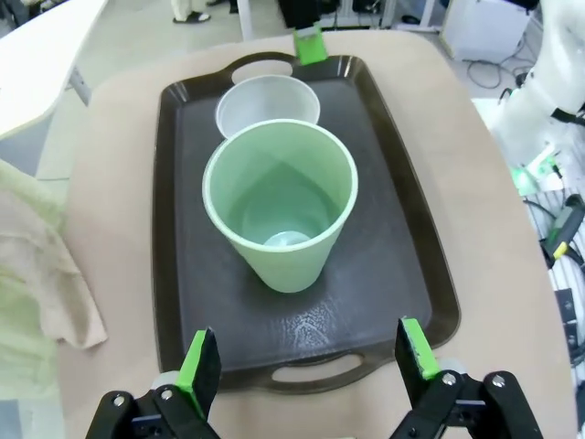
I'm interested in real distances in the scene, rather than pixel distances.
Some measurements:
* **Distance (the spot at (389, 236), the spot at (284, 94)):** 20.6 centimeters
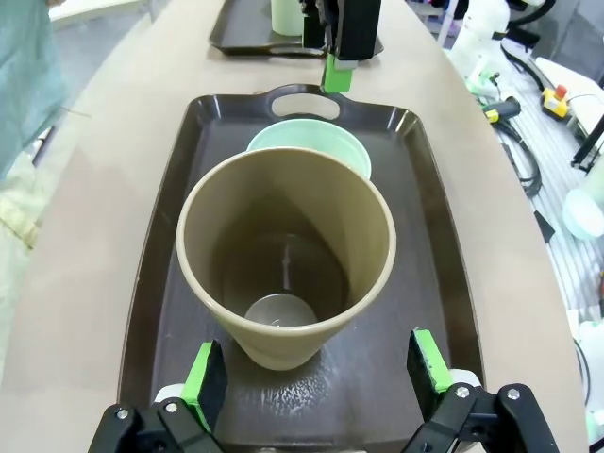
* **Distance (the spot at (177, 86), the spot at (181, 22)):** 25.2 centimeters
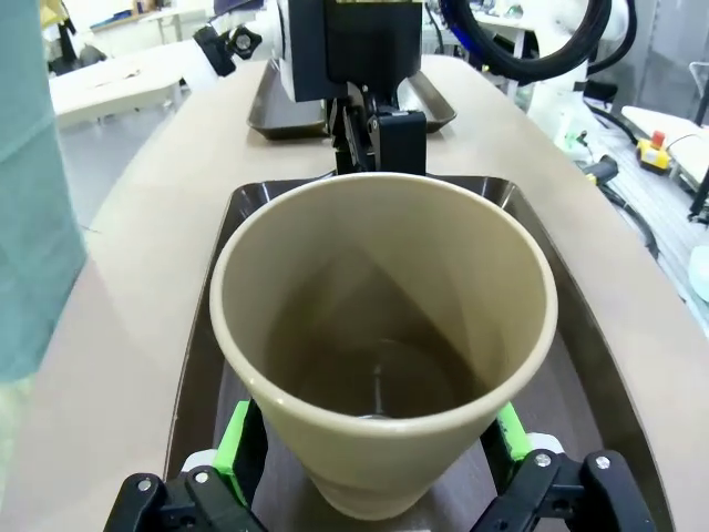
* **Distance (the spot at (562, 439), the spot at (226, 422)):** 21.4 centimeters
